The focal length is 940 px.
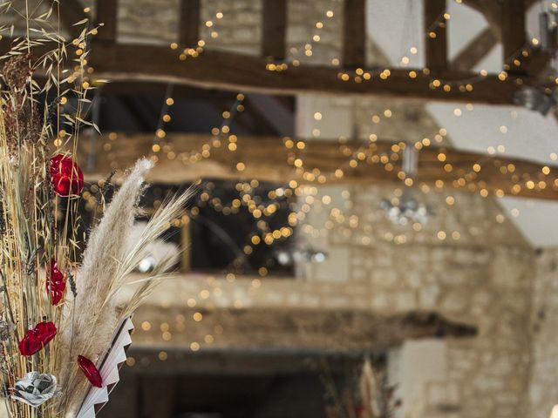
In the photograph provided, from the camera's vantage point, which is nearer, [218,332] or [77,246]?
[77,246]

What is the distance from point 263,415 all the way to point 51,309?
10458 mm

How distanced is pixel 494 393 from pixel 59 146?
728cm

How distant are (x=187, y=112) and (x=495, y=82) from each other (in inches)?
226

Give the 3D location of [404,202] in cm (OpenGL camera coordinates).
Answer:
(92, 5, -687)

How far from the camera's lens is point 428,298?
8.21 metres

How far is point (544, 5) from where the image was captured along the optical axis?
5.23 metres

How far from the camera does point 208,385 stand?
40.5 feet

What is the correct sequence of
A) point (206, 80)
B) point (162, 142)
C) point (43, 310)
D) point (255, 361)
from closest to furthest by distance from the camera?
point (43, 310) < point (206, 80) < point (162, 142) < point (255, 361)

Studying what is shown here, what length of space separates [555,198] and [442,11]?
1.99m

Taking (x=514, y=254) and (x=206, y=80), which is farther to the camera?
(x=514, y=254)

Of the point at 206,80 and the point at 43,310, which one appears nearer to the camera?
the point at 43,310

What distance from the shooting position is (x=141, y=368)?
9.88 metres

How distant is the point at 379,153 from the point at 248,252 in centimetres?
340

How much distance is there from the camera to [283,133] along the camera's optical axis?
9.67 meters

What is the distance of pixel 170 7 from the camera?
26.6ft

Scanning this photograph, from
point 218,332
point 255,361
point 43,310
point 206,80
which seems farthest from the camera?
point 255,361

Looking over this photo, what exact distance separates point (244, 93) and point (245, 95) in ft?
0.85

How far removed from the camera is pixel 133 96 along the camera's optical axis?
10453mm

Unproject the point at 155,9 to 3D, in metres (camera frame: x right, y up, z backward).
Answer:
(-1.07, 1.73, -8.11)

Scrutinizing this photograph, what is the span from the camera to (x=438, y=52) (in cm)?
532

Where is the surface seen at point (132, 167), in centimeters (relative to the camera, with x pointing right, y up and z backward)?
(-27, 8, -174)

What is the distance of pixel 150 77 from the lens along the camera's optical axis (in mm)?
5160
